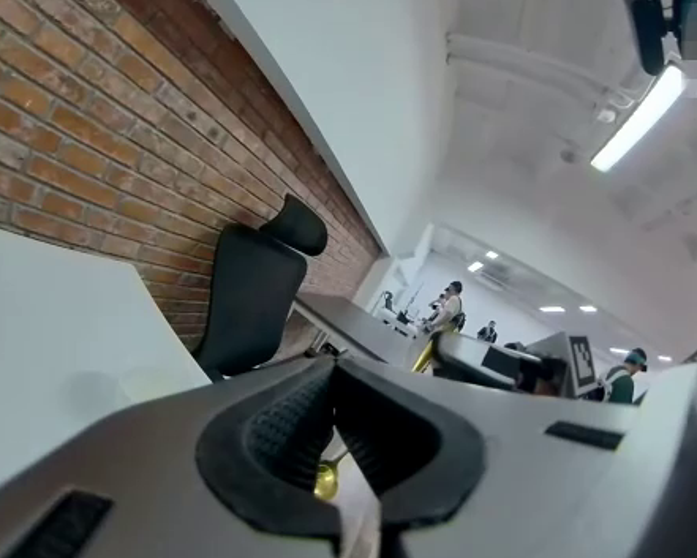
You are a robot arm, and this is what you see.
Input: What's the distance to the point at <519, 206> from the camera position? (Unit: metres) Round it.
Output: It's roughly 2.69 metres from the lens.
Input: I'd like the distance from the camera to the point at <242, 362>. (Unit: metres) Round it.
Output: 0.93 metres from the camera.
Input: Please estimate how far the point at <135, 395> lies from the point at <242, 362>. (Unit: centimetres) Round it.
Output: approx 68 centimetres
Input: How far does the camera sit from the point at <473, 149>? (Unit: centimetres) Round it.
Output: Looks like 273 centimetres.
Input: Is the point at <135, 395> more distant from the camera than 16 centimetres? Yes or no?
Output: Yes
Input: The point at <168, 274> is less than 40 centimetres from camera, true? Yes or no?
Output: No
